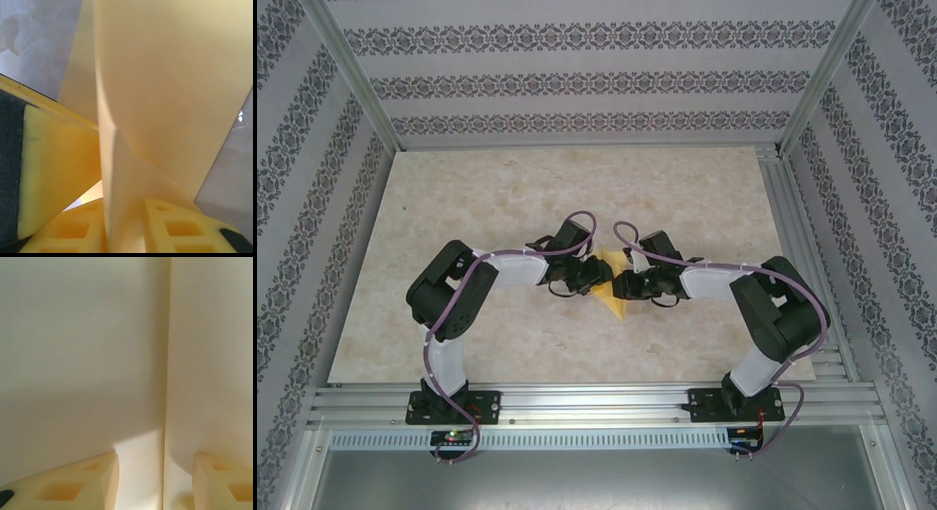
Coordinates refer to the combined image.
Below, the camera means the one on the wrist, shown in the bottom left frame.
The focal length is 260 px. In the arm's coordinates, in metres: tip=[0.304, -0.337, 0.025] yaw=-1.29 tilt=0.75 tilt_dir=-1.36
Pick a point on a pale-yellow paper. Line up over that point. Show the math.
Pale-yellow paper: pixel (242, 342)
Going straight down, the gripper lands at: (140, 452)
Error right in the image ~ 0.039 m
Error up in the image ~ 0.039 m
Image right, in the arm's axes = (cos(yaw), sin(yaw)) = (cos(-1.29), sin(-1.29)) = (0.277, -0.961)
Image up, in the arm's axes = (-sin(yaw), cos(yaw)) = (0.961, 0.277)
Move = error right * image right + error up * image up = 0.039 * (0.277, -0.961) + 0.039 * (0.961, 0.277) = (0.048, -0.027) m
Goal = tip + move = (0.304, -0.337) + (0.048, -0.027) = (0.352, -0.364) m
Distance to move = sqrt(0.048**2 + (-0.027)**2) = 0.055 m
Lined up already (within 0.02 m)? 0.055 >= 0.02, so no
